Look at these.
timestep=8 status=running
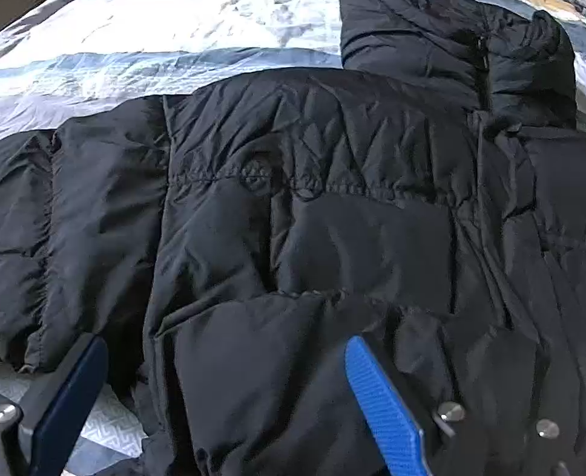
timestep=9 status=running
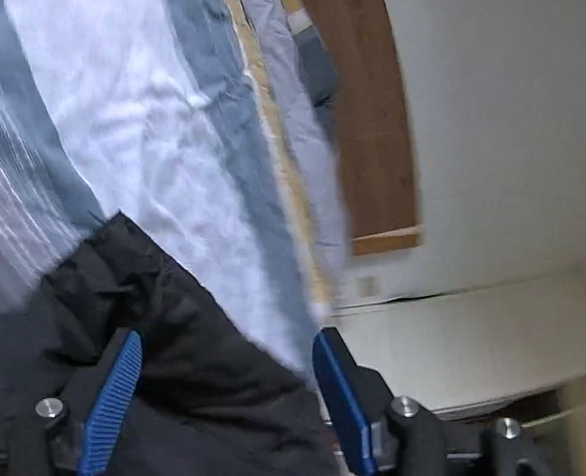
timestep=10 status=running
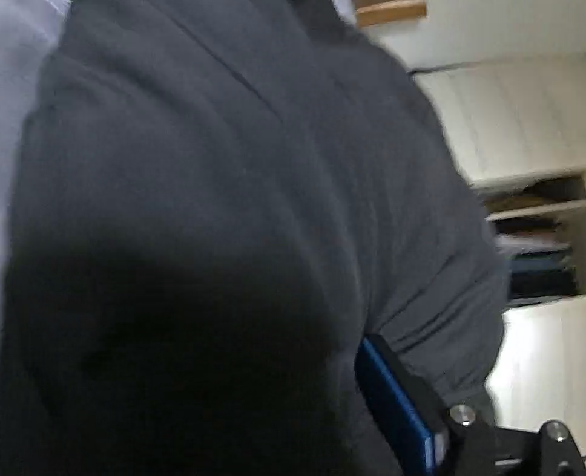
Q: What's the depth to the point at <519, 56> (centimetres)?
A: 177.4 cm
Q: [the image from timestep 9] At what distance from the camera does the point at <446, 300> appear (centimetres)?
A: 216.9 cm
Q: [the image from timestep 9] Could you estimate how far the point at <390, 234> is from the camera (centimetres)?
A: 188.2 cm
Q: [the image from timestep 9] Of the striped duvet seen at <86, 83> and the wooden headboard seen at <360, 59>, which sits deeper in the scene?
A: The wooden headboard
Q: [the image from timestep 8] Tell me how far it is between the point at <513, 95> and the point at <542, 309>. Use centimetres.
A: 21.2 cm
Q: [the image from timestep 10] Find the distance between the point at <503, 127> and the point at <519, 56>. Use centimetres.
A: 55.5 cm
